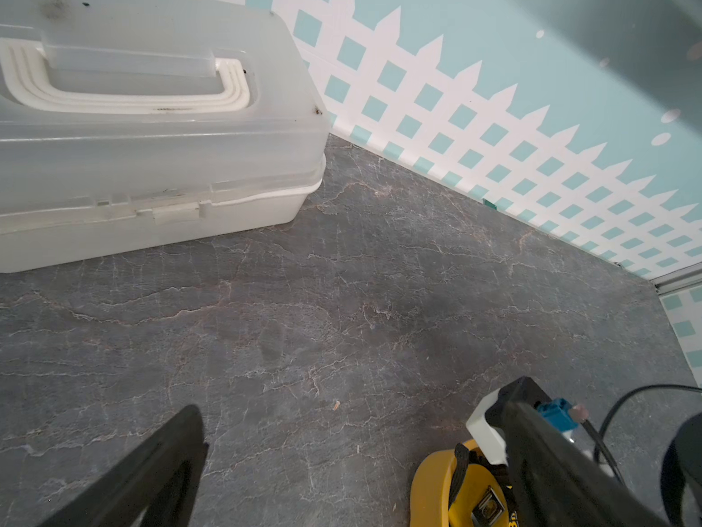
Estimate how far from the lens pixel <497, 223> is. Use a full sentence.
The camera sees pixel <497, 223> at a depth of 51.0 cm.

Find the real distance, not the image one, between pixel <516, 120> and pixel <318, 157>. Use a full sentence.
From pixel <516, 120> to pixel <318, 157> it is 33.4 cm.

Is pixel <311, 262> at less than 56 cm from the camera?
Yes

